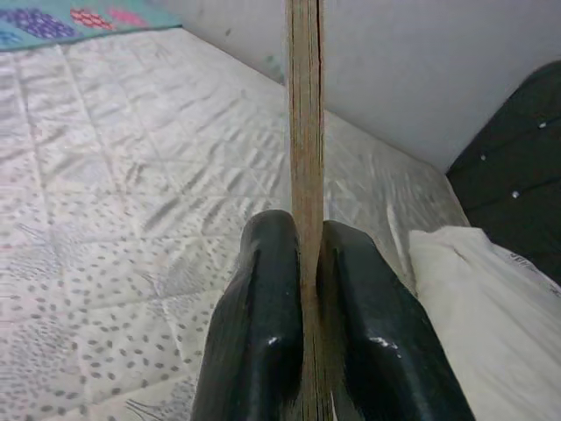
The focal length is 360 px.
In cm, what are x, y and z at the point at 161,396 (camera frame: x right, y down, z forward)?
(-12.6, 18.9, 36.0)

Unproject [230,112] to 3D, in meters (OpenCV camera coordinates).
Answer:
(-0.146, -0.257, 0.941)

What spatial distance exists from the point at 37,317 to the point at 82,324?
0.04m

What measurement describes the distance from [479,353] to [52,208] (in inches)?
23.55

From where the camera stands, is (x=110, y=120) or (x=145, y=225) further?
(x=110, y=120)

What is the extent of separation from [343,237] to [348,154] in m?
1.06

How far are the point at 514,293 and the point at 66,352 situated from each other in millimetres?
622

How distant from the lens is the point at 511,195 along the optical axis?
1.02m

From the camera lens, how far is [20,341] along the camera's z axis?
34.1 cm

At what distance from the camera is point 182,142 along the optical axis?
0.73m

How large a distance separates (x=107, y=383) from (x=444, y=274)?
0.54 metres

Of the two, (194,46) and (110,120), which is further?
(194,46)

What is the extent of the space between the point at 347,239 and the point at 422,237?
74.9cm

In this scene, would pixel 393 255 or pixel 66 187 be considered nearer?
pixel 66 187

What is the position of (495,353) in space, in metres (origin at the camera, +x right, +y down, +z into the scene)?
(0.275, 0.188, 0.464)

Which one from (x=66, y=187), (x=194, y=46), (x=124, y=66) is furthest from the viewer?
(x=194, y=46)

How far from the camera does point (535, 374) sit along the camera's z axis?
1.443ft

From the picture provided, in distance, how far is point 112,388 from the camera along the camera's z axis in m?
0.34

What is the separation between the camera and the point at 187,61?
3.544 ft

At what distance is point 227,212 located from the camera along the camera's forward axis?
2.066ft

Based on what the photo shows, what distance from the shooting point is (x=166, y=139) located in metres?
0.72

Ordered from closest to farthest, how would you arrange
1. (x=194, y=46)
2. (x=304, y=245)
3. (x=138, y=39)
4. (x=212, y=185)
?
(x=304, y=245), (x=212, y=185), (x=138, y=39), (x=194, y=46)

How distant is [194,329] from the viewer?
0.43m
